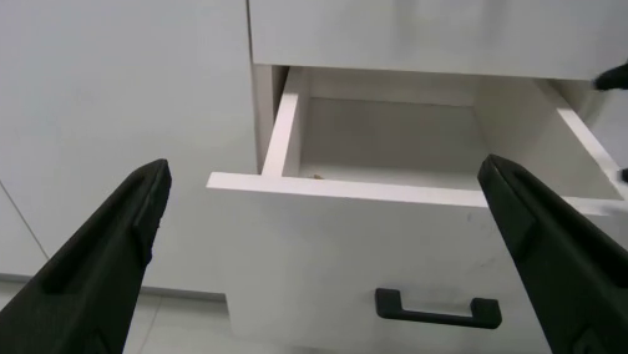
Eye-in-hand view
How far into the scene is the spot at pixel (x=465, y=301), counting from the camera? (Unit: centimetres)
Close to 34.2cm.
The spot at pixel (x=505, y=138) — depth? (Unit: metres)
Approximately 0.560m.
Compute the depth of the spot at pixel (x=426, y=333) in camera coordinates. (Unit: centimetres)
Roughly 37.2cm from the viewpoint.
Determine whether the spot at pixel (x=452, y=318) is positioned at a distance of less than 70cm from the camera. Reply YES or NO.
YES
